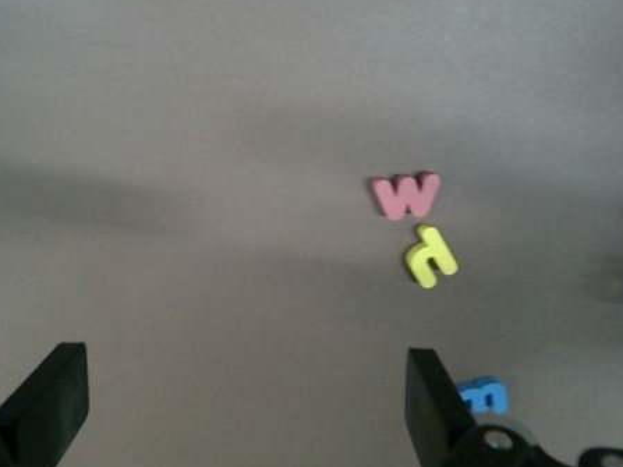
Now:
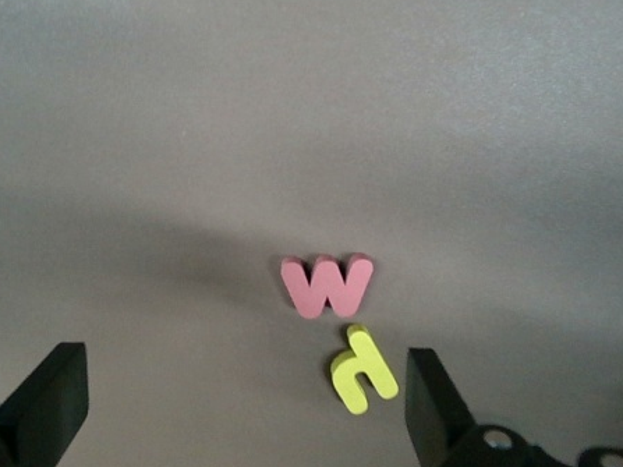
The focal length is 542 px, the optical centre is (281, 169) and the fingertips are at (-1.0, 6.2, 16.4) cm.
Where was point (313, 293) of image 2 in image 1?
[397, 201]
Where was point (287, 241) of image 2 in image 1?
[376, 166]
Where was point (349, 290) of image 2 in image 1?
[423, 197]
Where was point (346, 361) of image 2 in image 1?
[419, 251]
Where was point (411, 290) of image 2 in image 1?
[467, 195]
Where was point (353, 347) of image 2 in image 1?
[424, 240]
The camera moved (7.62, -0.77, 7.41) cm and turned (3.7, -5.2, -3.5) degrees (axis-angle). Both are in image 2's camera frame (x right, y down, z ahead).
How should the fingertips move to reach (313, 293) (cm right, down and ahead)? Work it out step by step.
Match in image 1: (397, 201)
Lens distortion: small
With the camera's turn undone = (397, 201) rotated by (-3.7, 5.2, 3.5) degrees = (447, 246)
Parallax in x = 447 - 313 = 134 px
Pixels from centre = 447 - 281 = 166 px
Depth = (focal length * move right - pixels from centre * move ahead) / parallax = (542 * 7.62 - 166 * 7.41) / 134 = (4130.04 - 1230.06) / 134 = 2899.98 / 134 = 21.6 cm
Right of the camera = (x - centre x) * depth / focal length = (313 - 281) * 21.6 / 542 = 1.3 cm
Down from the camera = (y - centre y) * depth / focal length = (293 - 169) * 21.6 / 542 = 4.9 cm
Offset = (right, down, depth) - fingertips = (1.3, 4.9, 21.6) - (-1.0, 6.2, 16.4) = (2.3, -1.3, 5.2) cm
Between the fingers? no
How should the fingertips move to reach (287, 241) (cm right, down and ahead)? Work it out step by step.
Match in image 1: (376, 166)
Lens distortion: small
With the camera's turn undone = (376, 166) rotated by (-3.7, 5.2, 3.5) degrees = (427, 209)
Parallax in x = 427 - 287 = 140 px
Pixels from centre = 427 - 281 = 146 px
Depth = (focal length * move right - pixels from centre * move ahead) / parallax = (542 * 7.62 - 146 * 7.41) / 140 = (4130.04 - 1081.86) / 140 = 3048.18 / 140 = 21.8 cm
Right of the camera = (x - centre x) * depth / focal length = (287 - 281) * 21.8 / 542 = 0.2 cm
Down from the camera = (y - centre y) * depth / focal length = (241 - 169) * 21.8 / 542 = 2.9 cm
Offset = (right, down, depth) - fingertips = (0.2, 2.9, 21.8) - (-1.0, 6.2, 16.4) = (1.2, -3.3, 5.4) cm
Between the fingers? no
